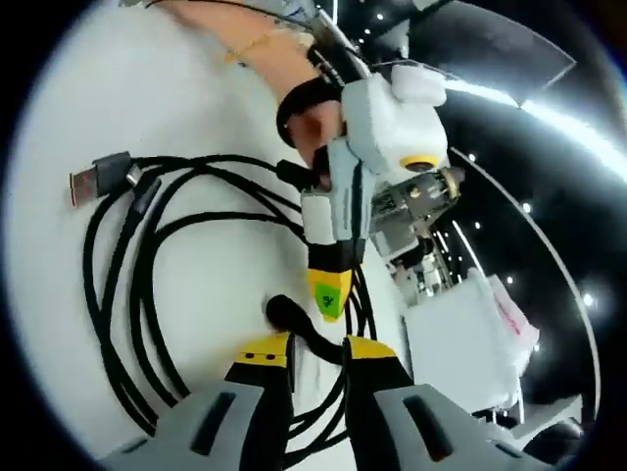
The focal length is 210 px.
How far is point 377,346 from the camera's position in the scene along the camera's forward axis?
90 mm

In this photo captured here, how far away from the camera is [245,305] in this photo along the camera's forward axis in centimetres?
10.6

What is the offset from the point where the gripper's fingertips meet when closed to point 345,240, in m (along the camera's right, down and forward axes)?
(0.002, -0.052, 0.007)

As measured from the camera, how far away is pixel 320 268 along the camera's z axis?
13.8cm

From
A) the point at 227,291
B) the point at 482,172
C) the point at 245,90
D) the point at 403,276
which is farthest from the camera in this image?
the point at 482,172

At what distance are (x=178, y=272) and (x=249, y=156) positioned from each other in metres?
0.125

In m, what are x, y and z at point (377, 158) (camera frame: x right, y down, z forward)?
(0.035, -0.051, 0.128)

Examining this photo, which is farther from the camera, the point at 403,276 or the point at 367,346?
the point at 403,276

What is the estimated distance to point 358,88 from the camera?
11.1 cm

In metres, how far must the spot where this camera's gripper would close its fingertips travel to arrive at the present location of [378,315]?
0.247

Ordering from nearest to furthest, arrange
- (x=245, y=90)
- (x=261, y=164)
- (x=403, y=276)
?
(x=261, y=164) < (x=245, y=90) < (x=403, y=276)

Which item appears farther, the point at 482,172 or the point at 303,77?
the point at 482,172

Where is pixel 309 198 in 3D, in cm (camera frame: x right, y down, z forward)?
(-0.9, -2.3, 12.6)

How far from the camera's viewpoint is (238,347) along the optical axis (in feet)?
0.291

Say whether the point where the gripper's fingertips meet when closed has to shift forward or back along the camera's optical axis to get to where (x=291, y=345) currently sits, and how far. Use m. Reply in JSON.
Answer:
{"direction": "back", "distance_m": 0.035}

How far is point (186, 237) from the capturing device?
0.087 metres

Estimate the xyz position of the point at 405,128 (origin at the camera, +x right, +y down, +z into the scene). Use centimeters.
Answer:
(4.8, -6.4, 10.5)

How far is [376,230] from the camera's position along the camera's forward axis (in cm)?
38.1

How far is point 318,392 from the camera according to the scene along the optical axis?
0.407 feet

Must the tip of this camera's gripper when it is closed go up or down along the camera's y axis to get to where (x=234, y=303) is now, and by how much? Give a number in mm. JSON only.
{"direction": "up", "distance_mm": 19}

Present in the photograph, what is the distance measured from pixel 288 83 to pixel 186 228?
0.397 feet

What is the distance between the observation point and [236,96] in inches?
7.09

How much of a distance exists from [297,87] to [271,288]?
0.467 ft

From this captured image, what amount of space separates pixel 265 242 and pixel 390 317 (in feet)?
1.263

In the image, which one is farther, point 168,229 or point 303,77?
point 303,77

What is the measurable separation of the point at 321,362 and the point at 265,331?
0.064 m

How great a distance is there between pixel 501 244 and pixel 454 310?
13.364ft
